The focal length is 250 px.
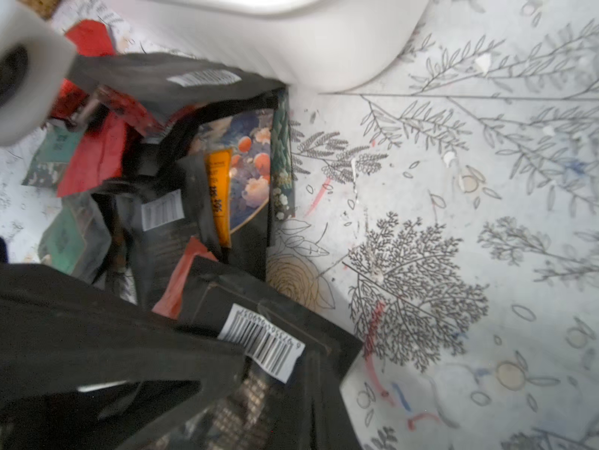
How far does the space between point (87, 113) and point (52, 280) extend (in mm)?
140

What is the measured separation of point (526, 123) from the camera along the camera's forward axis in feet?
0.341

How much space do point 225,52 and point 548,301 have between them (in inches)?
7.48

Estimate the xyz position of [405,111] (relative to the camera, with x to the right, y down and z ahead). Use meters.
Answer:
(0.054, -0.054, 0.126)

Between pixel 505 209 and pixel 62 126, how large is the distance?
34.8cm

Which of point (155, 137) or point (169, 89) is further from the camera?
point (155, 137)

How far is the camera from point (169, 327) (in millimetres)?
92

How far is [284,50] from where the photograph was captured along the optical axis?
11.3 centimetres

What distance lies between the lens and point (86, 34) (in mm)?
237

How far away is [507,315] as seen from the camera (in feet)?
0.311

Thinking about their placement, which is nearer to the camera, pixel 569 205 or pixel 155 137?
pixel 569 205

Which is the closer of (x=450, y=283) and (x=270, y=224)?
(x=450, y=283)

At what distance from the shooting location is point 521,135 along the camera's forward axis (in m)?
0.104

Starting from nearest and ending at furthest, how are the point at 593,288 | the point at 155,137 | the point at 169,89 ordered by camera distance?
the point at 593,288 < the point at 169,89 < the point at 155,137

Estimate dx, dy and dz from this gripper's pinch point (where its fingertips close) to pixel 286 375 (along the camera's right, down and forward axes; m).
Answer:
(-0.010, 0.006, 0.007)

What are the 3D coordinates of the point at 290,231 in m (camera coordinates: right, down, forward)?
(-0.004, 0.003, 0.138)

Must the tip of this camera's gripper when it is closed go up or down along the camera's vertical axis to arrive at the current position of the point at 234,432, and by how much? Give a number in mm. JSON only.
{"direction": "down", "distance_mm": 26}

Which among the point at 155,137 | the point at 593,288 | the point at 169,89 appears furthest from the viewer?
the point at 155,137

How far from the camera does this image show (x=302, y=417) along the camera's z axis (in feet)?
0.212

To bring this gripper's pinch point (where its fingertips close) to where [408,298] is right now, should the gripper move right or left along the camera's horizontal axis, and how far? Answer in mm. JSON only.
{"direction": "right", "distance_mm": 43}

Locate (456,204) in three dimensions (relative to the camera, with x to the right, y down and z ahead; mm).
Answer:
(70, -9, 109)

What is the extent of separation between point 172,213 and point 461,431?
0.166 m

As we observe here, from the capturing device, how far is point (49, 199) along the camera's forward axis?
0.786 feet

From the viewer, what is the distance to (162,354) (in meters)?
0.081

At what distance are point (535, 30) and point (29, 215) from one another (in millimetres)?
392

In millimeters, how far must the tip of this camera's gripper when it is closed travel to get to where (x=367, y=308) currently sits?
37

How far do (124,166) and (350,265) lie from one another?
13.7 cm
